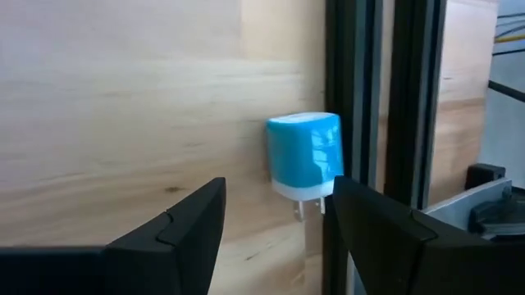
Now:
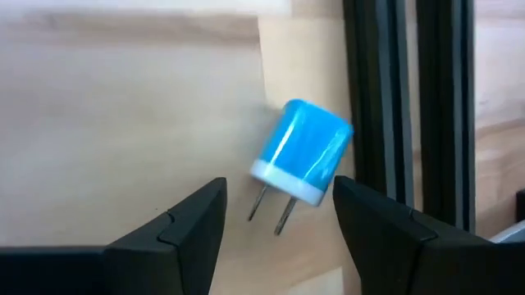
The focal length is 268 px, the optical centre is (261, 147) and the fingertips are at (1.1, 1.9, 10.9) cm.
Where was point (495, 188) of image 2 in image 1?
[450, 160]
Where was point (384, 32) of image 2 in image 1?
out of view
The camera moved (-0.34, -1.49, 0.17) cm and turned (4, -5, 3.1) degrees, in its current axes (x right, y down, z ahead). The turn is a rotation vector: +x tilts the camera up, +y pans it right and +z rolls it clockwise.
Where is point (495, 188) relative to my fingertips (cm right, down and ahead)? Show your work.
In image 1: (450, 160)
Lens distortion: small, but the parallax is too slight for a reliable depth
Estimated depth ≈ 20.7 cm
Right of the camera ≈ 18.4 cm
Down from the camera ≈ 3.3 cm
From the fingertips = (right, down, depth) - fingertips = (18.4, 3.3, 20.7) - (1.1, 1.9, 10.9) = (17.3, 1.4, 9.8) cm
Is that point where the fingertips would close? no
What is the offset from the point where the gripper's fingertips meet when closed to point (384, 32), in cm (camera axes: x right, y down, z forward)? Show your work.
In image 1: out of view, so can't triangulate
Estimated depth ≈ 13.0 cm
Right of the camera = (x - centre x) · depth / focal length = (384 - 261) · 13.0 / 268 = 6.0 cm
Down from the camera = (y - centre y) · depth / focal length = (32 - 147) · 13.0 / 268 = -5.6 cm
From the fingertips = (right, down, depth) - fingertips = (6.0, -5.6, 13.0) - (1.1, 1.9, 10.9) = (4.9, -7.5, 2.1) cm
Is that point where the fingertips would close? no
